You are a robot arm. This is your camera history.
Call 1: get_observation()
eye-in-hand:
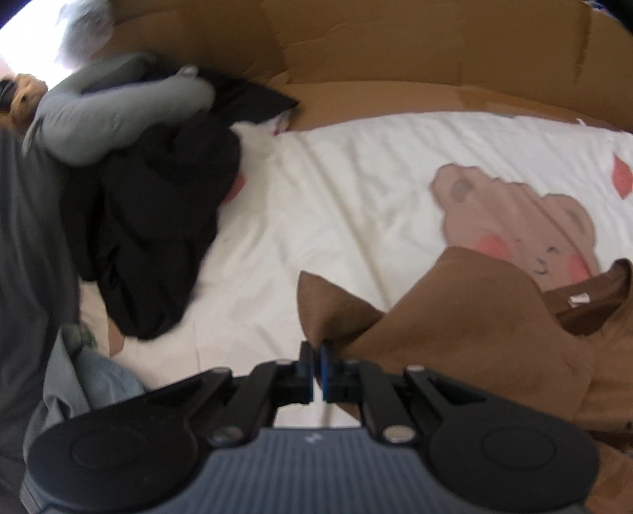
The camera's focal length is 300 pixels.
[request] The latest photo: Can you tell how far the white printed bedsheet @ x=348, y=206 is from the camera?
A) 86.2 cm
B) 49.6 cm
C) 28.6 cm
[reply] C
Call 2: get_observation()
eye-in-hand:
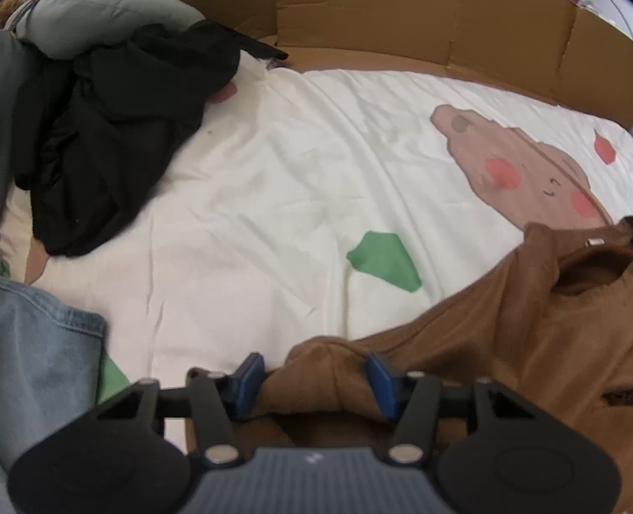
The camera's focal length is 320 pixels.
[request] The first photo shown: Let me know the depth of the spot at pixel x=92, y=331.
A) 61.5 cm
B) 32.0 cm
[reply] B
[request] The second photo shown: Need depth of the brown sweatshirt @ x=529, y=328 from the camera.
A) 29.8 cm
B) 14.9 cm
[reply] B
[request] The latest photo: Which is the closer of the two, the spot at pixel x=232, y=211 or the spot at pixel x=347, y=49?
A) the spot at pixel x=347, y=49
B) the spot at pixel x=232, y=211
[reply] B
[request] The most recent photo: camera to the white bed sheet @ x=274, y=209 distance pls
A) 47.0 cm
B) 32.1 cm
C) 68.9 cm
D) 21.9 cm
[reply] D
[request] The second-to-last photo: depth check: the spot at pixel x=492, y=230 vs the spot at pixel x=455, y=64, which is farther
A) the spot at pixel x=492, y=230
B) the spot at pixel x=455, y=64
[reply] B
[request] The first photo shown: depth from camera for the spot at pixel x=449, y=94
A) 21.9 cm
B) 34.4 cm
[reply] B
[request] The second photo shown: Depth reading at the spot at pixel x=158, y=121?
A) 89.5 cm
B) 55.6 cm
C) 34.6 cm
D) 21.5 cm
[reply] D
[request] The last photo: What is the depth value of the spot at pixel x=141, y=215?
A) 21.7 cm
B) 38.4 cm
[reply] A
